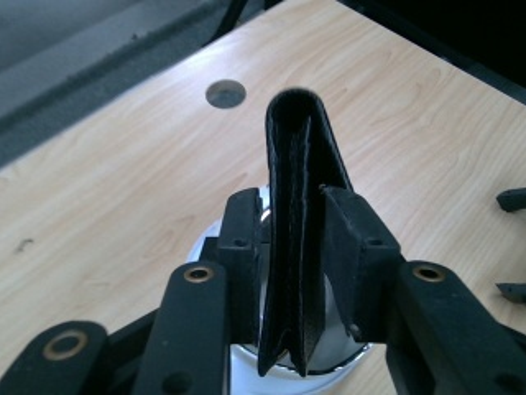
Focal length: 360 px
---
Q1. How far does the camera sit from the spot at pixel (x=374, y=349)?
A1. 29.6 centimetres

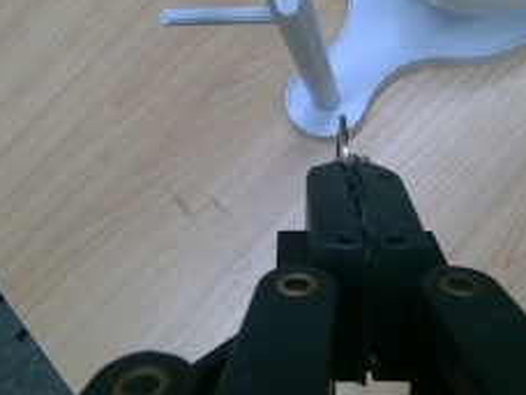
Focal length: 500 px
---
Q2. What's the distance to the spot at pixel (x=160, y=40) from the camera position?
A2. 40.1 centimetres

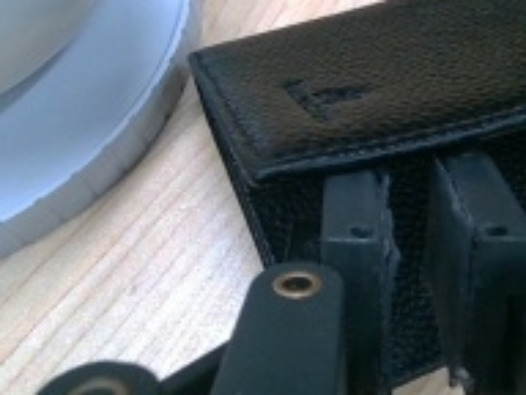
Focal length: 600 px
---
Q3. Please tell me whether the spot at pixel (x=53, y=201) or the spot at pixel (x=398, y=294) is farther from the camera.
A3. The spot at pixel (x=53, y=201)

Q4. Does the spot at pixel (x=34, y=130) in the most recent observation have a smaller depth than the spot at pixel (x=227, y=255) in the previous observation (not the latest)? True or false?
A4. True

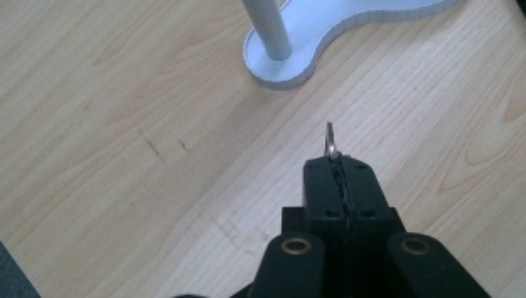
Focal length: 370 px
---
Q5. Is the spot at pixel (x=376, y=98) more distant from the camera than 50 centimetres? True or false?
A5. False

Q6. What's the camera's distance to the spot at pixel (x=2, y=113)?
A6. 35.6 centimetres

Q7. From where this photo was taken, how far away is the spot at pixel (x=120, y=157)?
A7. 31.9 centimetres

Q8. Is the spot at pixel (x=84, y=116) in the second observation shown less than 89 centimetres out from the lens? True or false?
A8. True

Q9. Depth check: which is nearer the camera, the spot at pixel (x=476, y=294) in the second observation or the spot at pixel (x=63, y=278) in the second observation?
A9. The spot at pixel (x=476, y=294) in the second observation

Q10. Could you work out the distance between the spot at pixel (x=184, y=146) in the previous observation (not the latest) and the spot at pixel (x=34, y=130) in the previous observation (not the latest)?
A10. 3.8 centimetres

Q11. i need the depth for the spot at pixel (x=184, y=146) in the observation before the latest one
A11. 17.0 centimetres

